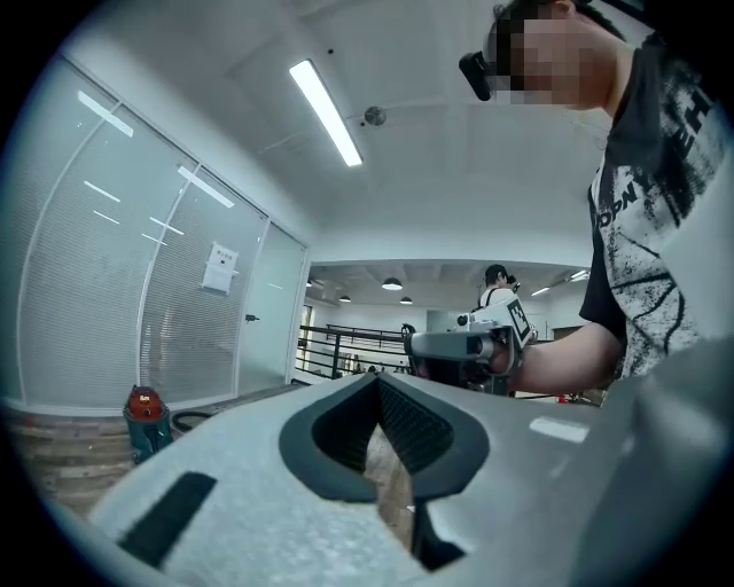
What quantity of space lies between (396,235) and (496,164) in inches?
82.45

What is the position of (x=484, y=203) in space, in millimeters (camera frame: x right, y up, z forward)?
(1830, 1437, 2343)

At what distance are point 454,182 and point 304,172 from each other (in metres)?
2.611

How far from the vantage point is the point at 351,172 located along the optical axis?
8.594 ft

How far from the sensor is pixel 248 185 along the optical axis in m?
1.639

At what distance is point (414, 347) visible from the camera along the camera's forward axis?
0.182 metres

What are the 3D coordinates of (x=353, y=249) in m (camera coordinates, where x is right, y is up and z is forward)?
(-0.301, 0.702, 2.804)

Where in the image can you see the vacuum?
[145,419]

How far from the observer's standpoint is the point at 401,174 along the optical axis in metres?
2.672

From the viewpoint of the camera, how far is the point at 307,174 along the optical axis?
8.624ft

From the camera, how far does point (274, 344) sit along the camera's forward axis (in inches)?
90.56

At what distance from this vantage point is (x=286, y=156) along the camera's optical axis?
2.100 m

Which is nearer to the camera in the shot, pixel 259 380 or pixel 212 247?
pixel 212 247

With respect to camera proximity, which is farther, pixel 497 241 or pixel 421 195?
pixel 421 195

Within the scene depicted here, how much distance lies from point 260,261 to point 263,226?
0.477m

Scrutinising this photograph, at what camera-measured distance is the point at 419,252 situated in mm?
2477

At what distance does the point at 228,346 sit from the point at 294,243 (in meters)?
1.793

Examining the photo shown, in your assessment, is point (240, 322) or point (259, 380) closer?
point (240, 322)
